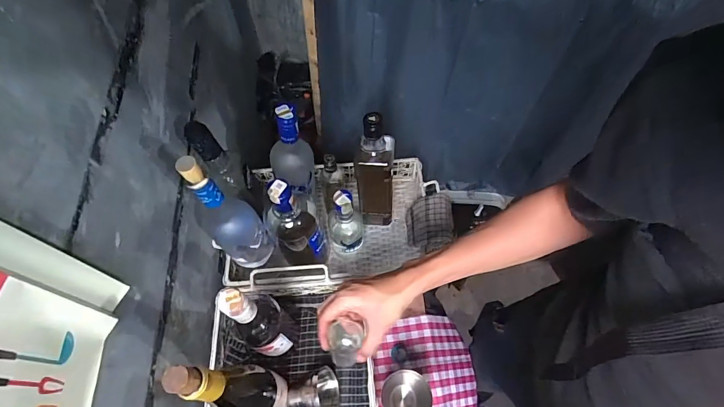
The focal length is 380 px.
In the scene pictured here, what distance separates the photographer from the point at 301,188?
648mm

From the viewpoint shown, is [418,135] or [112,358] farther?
[418,135]

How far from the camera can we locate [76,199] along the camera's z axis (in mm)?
353

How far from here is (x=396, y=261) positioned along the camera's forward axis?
2.456 feet

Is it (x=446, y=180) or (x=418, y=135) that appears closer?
(x=418, y=135)

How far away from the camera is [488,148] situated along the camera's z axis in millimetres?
866

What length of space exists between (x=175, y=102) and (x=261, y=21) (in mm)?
628

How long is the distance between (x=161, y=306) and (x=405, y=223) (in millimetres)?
464

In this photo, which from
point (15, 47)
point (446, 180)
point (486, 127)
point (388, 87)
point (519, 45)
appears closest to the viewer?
point (15, 47)

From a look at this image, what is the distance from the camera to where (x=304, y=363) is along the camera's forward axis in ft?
2.15

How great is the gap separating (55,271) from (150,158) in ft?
0.71

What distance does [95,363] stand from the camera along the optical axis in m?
0.36

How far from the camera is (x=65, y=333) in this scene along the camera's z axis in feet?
1.05

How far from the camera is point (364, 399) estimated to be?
61.8cm

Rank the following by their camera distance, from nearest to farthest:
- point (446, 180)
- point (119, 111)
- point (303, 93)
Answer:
point (119, 111), point (446, 180), point (303, 93)

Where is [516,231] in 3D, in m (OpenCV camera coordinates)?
(0.197, 0.036, 0.479)

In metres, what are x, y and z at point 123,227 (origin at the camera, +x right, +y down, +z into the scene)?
(-0.267, 0.027, 0.421)

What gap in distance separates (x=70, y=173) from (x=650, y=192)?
485 mm

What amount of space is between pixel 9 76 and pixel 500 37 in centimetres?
61.5

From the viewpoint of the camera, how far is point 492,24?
1.927ft

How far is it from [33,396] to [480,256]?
18.02 inches

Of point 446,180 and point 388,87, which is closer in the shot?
point 388,87

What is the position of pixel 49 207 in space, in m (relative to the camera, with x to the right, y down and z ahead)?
(-0.267, 0.003, 0.321)
